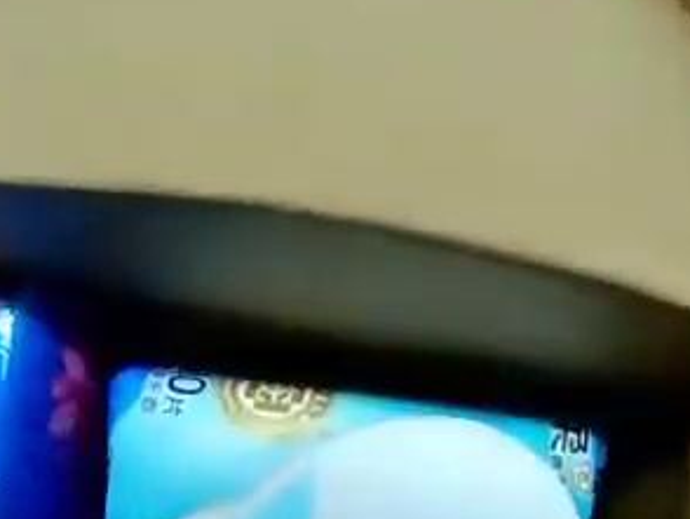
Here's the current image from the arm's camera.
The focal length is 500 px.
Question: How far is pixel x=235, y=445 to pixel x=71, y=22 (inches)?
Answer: 3.3

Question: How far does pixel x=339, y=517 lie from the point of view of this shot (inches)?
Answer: 2.7

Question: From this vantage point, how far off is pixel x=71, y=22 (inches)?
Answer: 2.9

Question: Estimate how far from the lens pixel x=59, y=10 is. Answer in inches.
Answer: 3.0

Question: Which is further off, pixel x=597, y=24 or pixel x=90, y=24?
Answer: pixel x=597, y=24

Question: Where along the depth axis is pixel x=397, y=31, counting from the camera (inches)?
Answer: 3.0

